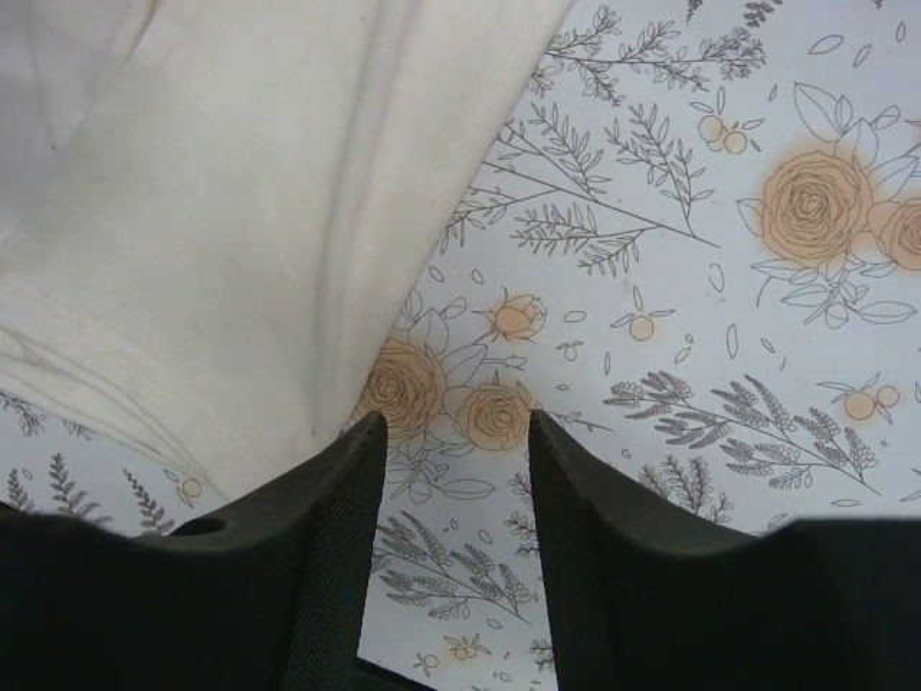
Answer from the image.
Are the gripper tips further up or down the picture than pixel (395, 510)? The gripper tips are further up in the picture.
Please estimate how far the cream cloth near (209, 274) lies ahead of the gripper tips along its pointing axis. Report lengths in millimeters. 78 millimeters ahead.
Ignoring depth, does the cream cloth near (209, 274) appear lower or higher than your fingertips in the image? The cream cloth near (209, 274) is higher in the image.
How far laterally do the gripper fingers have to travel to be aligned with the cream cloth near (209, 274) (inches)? 3.7 inches left, more or less.
